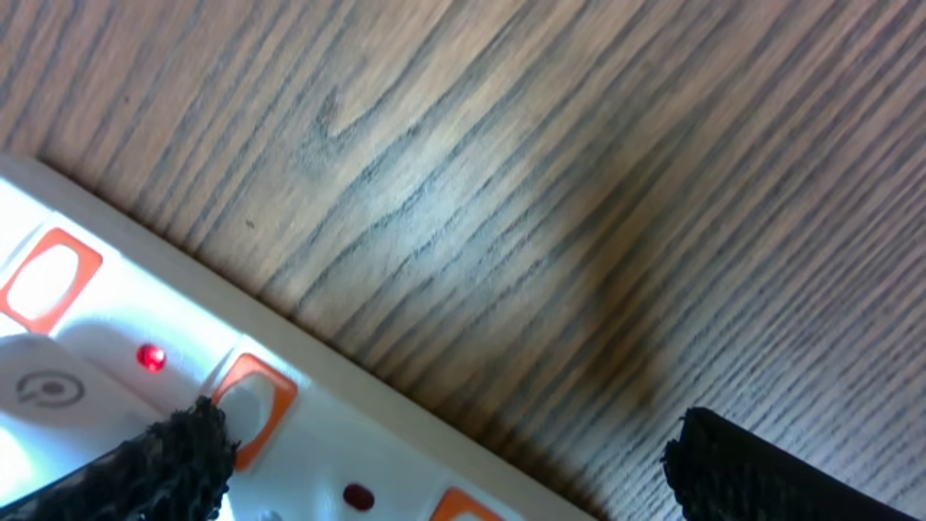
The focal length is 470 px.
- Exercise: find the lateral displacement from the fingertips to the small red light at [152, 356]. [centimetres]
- left by 6.7 cm
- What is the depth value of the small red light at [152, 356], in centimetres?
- 10.1 cm
